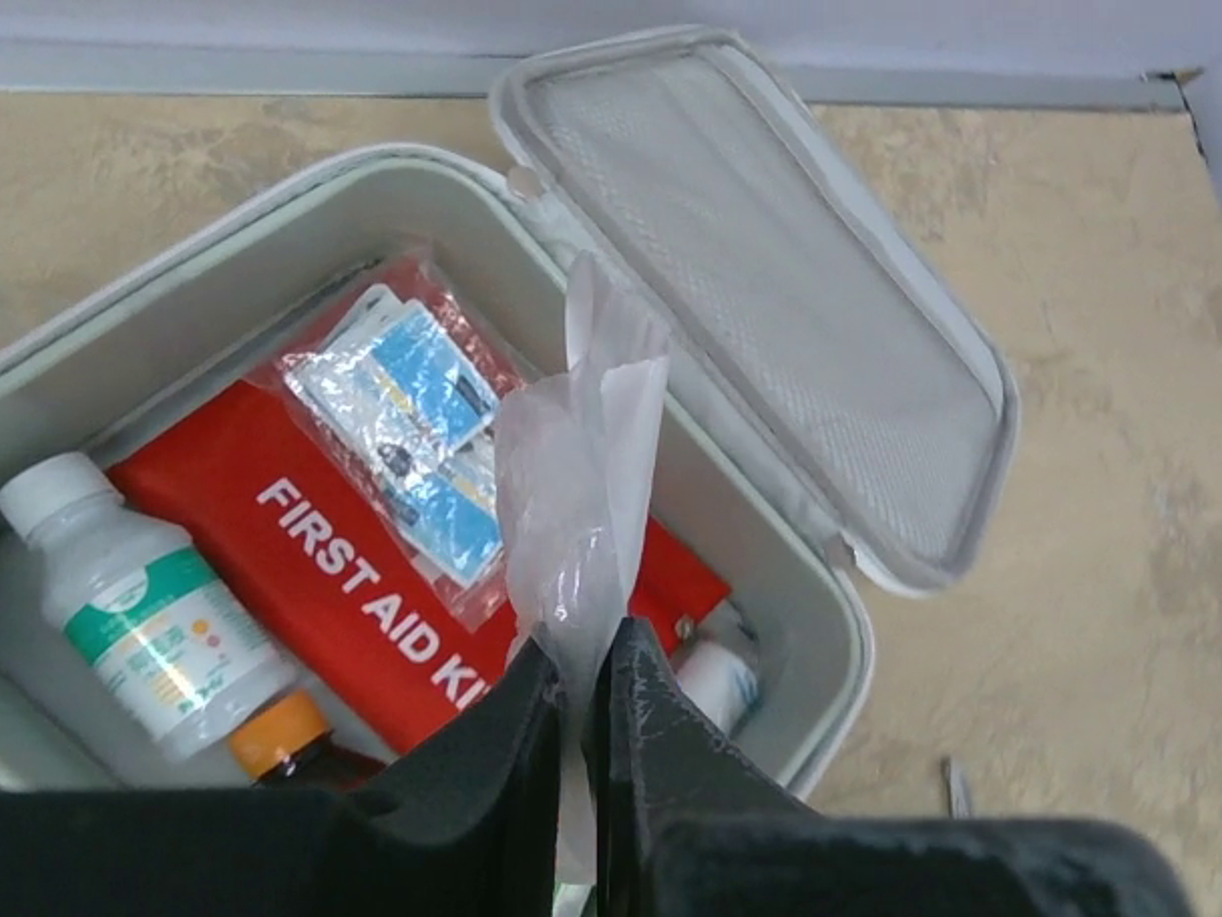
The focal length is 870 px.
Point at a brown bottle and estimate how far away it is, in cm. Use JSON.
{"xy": [286, 753], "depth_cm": 26.8}
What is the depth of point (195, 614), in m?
0.260
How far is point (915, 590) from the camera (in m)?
0.314
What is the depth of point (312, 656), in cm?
29.3
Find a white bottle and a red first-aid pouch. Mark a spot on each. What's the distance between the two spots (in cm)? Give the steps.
White bottle: pixel (155, 624), depth ≈ 25.3 cm
Red first-aid pouch: pixel (234, 473), depth ≈ 29.7 cm
Difference across the image ≈ 4.5 cm
Depth difference = 29.7 - 25.3 = 4.4 cm
Straight-line distance = sqrt(difference across the image^2 + depth difference^2) = sqrt(4.5^2 + 4.4^2) = 6.3 cm
